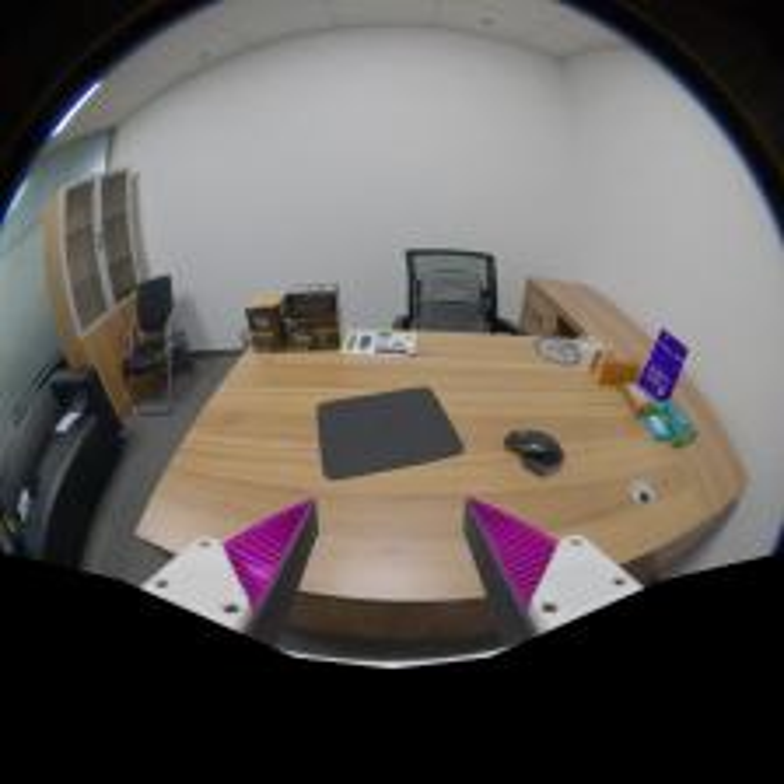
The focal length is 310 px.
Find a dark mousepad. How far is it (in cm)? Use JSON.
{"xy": [390, 432], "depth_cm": 58.3}
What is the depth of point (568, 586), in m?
0.069
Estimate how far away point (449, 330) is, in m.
1.225
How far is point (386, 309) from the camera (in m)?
2.034
